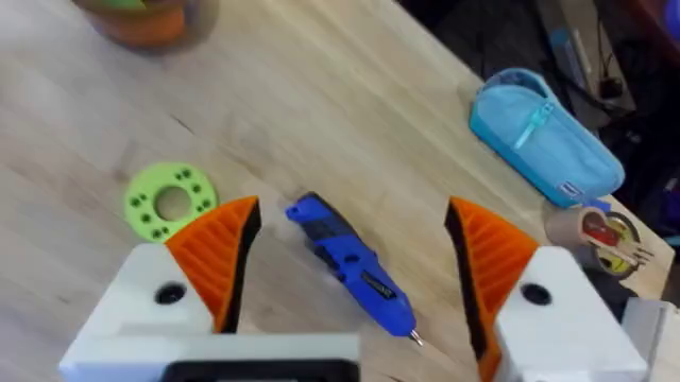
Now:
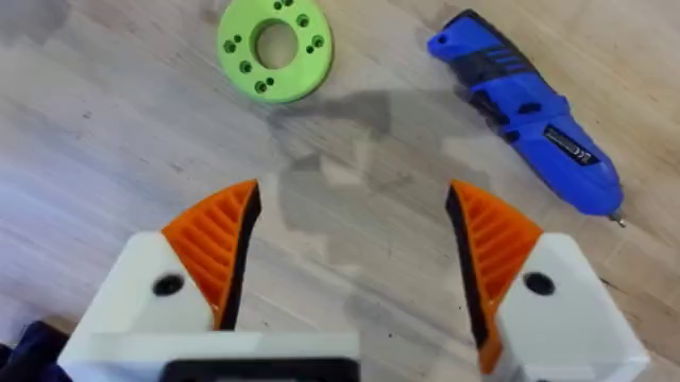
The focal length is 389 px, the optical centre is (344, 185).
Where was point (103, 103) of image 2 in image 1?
[1, 239]
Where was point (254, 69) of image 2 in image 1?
[152, 220]
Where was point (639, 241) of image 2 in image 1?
[433, 356]
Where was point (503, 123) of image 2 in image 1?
[336, 268]
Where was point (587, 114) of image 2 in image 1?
[392, 263]
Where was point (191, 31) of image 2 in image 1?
[102, 187]
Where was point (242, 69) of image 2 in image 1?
[142, 219]
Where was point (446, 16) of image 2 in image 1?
[299, 193]
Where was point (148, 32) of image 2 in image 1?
[63, 184]
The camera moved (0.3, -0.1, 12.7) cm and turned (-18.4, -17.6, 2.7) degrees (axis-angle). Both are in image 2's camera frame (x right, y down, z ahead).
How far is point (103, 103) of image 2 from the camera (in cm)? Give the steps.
In image 1: (1, 239)
Lens distortion: small
Without the rotation = (1, 239) rotated by (18.4, 17.6, -2.7) degrees = (172, 125)
Disparity in x = 172 − 103 = 69 px
Pixels from centre = 172 − 344 = -172 px
Depth = (focal length × move right − pixels from centre × move ahead) ÷ disparity = (389 × 0.3 − (-172) × 12.7) ÷ 69 = (116.7 − (-2184.4)) ÷ 69 = 2301.1 ÷ 69 = 33.3 cm
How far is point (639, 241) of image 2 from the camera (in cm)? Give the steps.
In image 1: (433, 356)
Lens distortion: small
Without the rotation = (433, 356) rotated by (18.4, 17.6, -2.7) degrees = (565, 225)
Disparity in x = 565 − 639 = -74 px
Pixels from centre = 565 − 344 = 221 px
Depth = (focal length × move right − pixels from centre × move ahead) ÷ disparity = (389 × 0.3 − 221 × 12.7) ÷ (-74) = (116.7 − 2806.7) ÷ (-74) = -2690 ÷ (-74) = 36.4 cm
